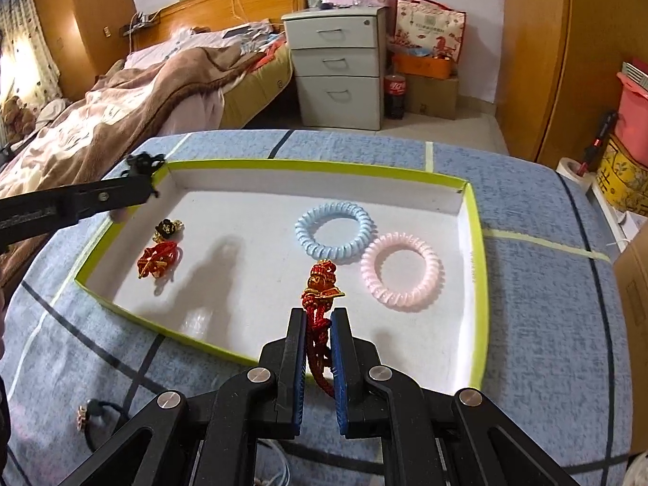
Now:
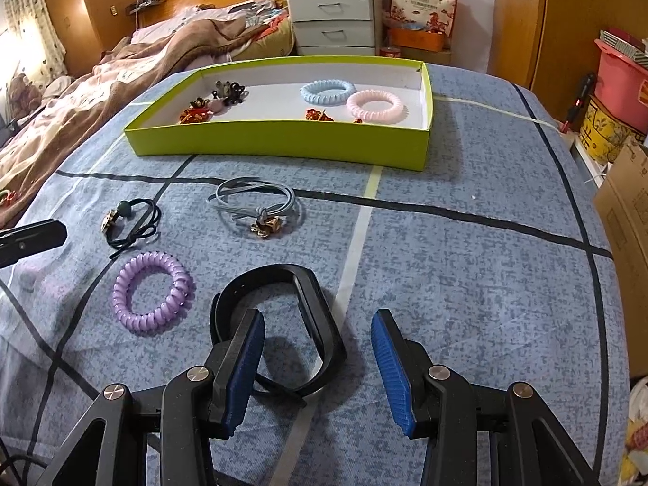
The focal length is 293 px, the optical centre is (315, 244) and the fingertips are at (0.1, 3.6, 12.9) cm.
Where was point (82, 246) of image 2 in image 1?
[62, 432]
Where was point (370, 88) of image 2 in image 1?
[392, 224]
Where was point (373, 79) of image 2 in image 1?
[395, 198]
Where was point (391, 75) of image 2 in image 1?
[419, 193]
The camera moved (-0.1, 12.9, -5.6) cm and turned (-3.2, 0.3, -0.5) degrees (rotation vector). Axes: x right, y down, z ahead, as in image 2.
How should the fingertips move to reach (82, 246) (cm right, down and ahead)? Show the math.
In image 1: (62, 432)
Lens distortion: too large to triangulate
Depth by eye: about 18.0 cm
Right of the camera: about -18.8 cm
Down from the camera: about 0.2 cm
From the fingertips = (right, down, depth) - fingertips = (-18.8, 0.2, 18.0) - (0.1, 3.6, 12.9) = (-18.9, -3.4, 5.1) cm
Between the fingers? no
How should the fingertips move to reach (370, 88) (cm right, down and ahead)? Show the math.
In image 1: (392, 224)
Lens distortion: too large to triangulate
Depth by eye: about 26.8 cm
Right of the camera: about 5.7 cm
Down from the camera: about -16.1 cm
From the fingertips = (right, down, depth) - fingertips = (5.7, -16.1, 26.8) - (0.1, 3.6, 12.9) = (5.6, -19.7, 13.9) cm
Between the fingers? no
